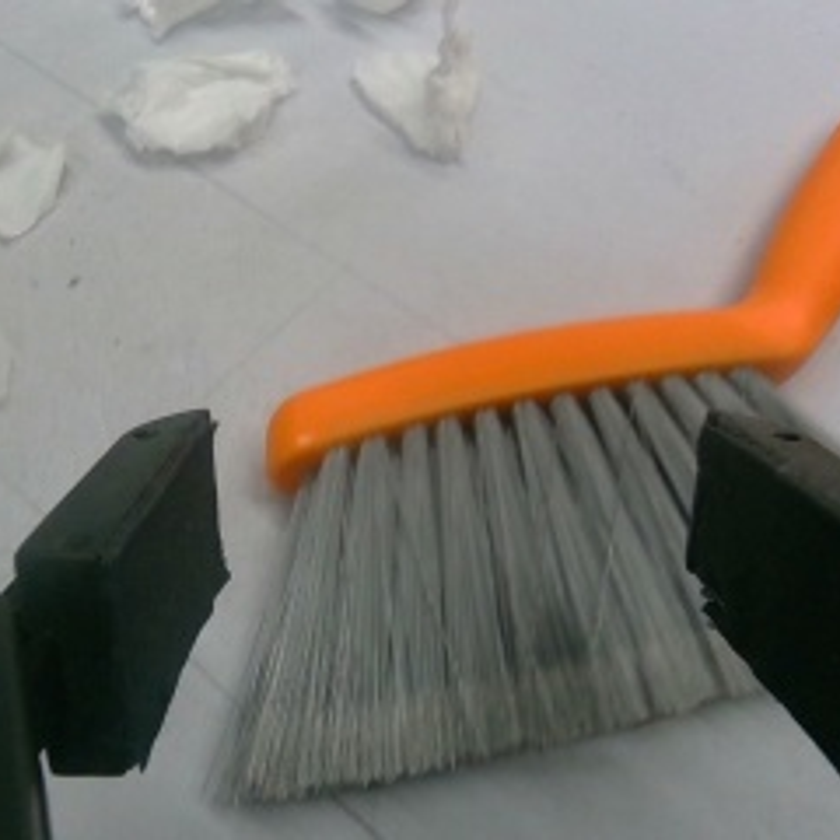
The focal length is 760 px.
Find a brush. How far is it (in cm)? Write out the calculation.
Position in the image: (484, 631)
Opposite edges: (519, 338), (708, 701)
Apparent span = √((708 − 519)² + (701 − 338)²) = 409 px
Actual span ≈ 7.7 cm
Distance = focal length × actual span ÷ apparent span = 760 × 7.7 ÷ 409 = 14.3 cm
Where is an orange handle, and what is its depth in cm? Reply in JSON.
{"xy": [582, 358], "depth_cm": 15.7}
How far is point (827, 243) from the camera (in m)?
0.18
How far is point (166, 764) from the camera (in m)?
0.14
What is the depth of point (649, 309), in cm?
18.8
